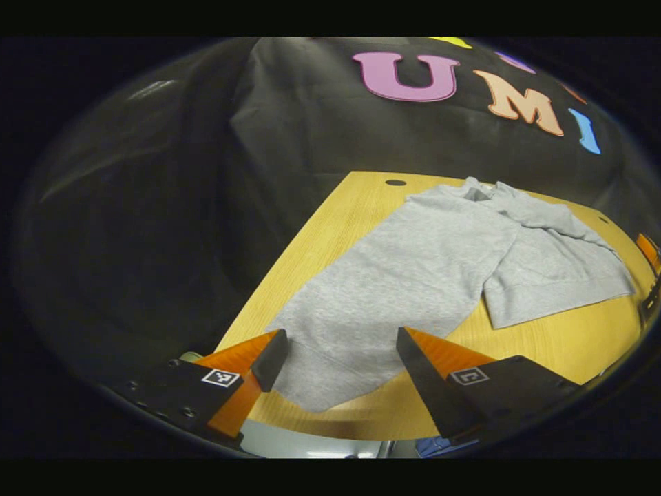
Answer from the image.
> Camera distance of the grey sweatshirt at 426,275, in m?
0.226 metres
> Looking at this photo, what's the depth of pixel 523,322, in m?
0.154 metres
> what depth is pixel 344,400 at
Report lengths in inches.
4.9 inches
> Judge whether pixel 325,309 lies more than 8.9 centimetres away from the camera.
Yes
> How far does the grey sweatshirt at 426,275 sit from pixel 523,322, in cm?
13.4 centimetres
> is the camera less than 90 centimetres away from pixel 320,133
Yes
